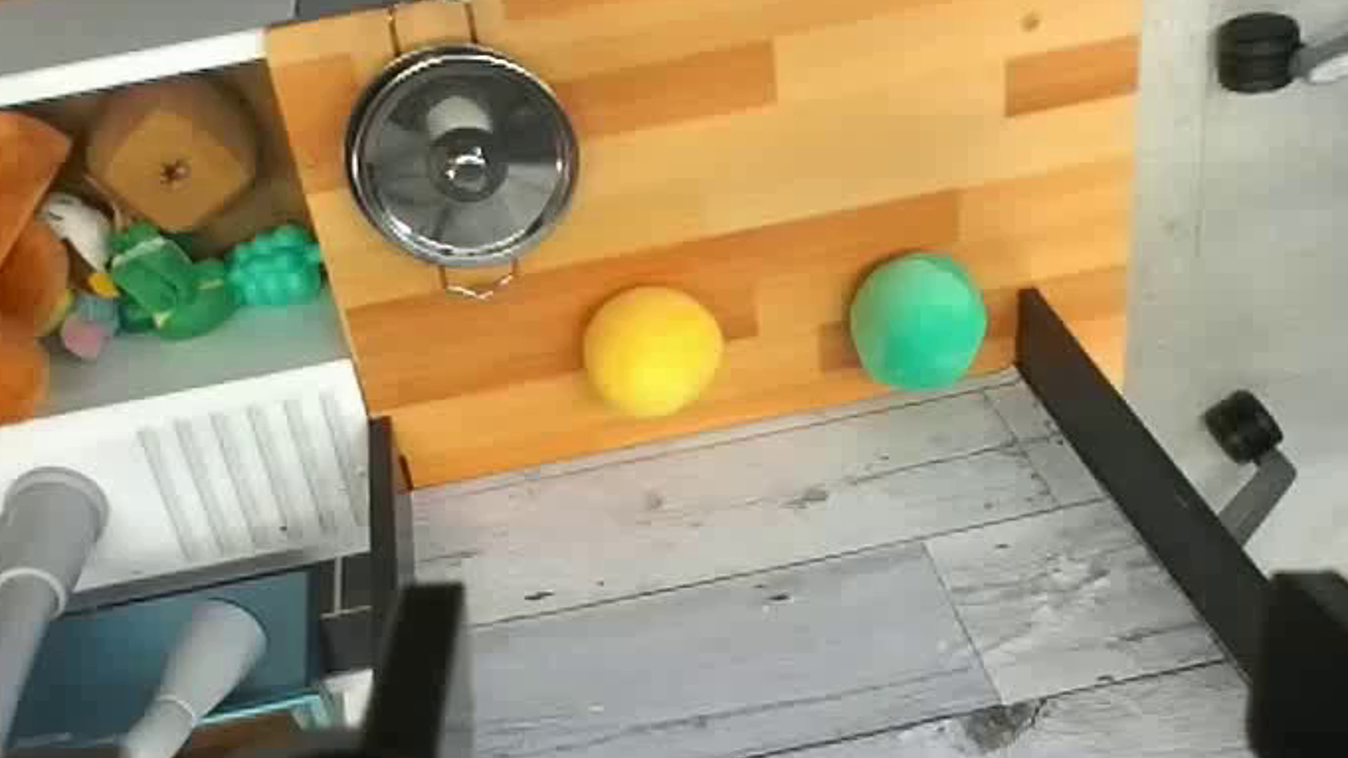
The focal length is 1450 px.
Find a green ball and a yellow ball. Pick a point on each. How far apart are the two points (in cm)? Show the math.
Green ball: pixel (921, 307), depth ~ 68.6 cm
Yellow ball: pixel (648, 337), depth ~ 69.9 cm
Offset across the image ~ 13.0 cm
Depth offset = 69.9 - 68.6 = 1.3 cm
Total distance = sqrt(offset across the image**2 + depth offset**2) = sqrt(13.0**2 + 1.3**2) = 13.1 cm
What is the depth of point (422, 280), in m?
0.688
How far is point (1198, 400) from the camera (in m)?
1.454
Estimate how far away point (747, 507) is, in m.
0.691
